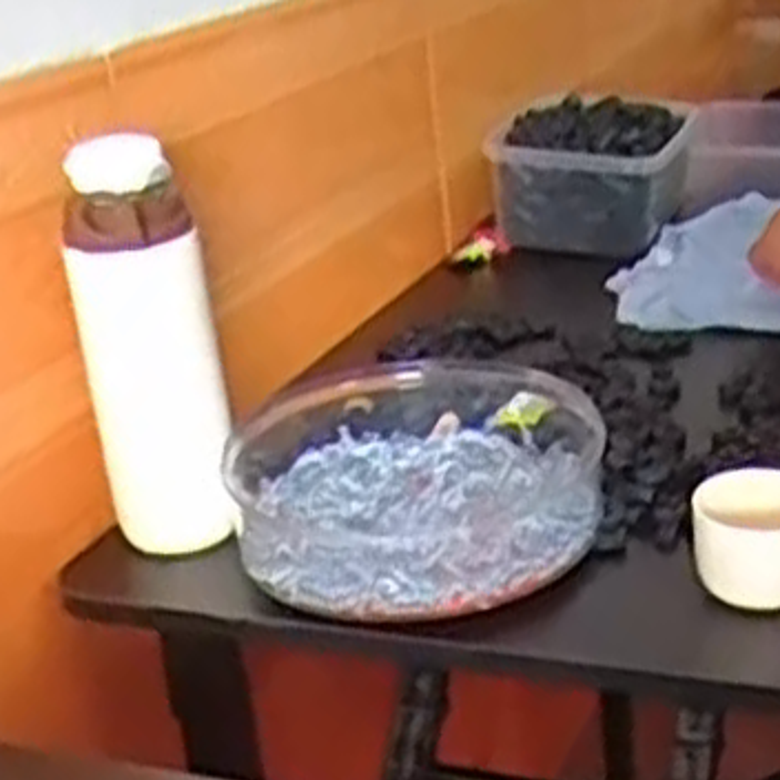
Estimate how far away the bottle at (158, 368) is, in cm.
74.4
